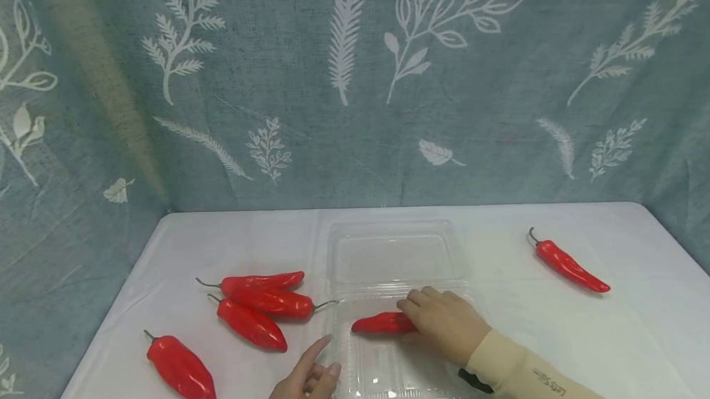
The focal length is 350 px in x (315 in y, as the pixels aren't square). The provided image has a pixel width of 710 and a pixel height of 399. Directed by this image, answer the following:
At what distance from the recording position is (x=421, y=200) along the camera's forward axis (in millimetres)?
712

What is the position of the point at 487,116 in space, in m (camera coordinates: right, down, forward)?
(0.220, -0.153, 0.580)

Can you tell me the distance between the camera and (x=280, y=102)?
1.806 feet

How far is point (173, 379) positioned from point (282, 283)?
18.9 centimetres

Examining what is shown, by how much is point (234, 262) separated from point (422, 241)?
13.22 inches

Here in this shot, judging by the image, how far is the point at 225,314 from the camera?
515 mm

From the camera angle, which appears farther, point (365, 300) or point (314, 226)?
point (314, 226)

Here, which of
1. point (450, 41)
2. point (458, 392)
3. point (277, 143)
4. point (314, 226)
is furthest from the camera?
point (314, 226)

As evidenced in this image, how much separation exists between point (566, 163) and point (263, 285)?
59.3 centimetres

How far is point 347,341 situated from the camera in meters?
0.51

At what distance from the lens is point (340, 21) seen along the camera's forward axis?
1.516 feet

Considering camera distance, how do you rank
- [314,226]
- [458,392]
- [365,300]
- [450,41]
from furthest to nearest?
[314,226] → [365,300] → [450,41] → [458,392]

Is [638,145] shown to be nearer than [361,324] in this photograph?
No

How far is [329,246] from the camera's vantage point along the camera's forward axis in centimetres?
63.5

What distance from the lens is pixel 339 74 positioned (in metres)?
0.51

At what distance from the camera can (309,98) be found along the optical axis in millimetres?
543

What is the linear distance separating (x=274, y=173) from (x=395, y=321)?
1.173ft

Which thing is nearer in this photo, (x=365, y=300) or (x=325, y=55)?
(x=325, y=55)

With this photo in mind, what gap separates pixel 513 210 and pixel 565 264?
0.556 feet

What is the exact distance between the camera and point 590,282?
1.808 ft

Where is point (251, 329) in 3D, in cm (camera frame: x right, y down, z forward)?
(-14.5, 20.5, 49.9)

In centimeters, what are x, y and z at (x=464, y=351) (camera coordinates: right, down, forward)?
(12.3, 18.9, 38.7)

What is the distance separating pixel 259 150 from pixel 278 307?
0.964 ft
